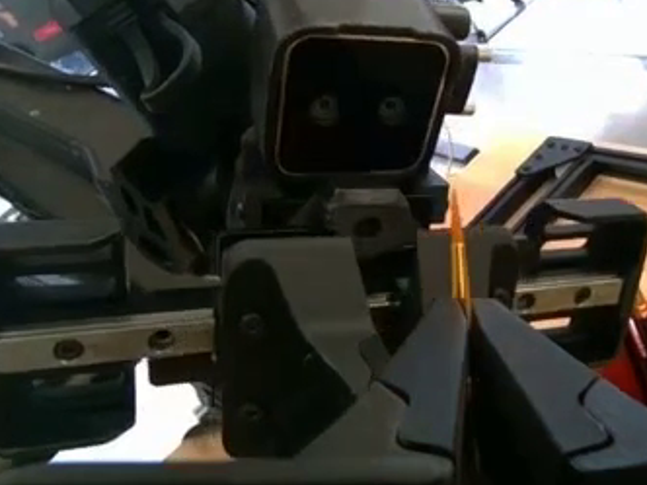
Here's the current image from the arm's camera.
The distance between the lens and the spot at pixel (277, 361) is 0.151 meters.
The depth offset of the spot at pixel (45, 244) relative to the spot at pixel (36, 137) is -0.175 meters.
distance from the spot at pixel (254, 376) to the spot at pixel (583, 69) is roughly 2.640 meters
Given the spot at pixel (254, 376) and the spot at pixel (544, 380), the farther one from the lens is the spot at pixel (254, 376).
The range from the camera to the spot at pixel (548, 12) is 3.019 meters.
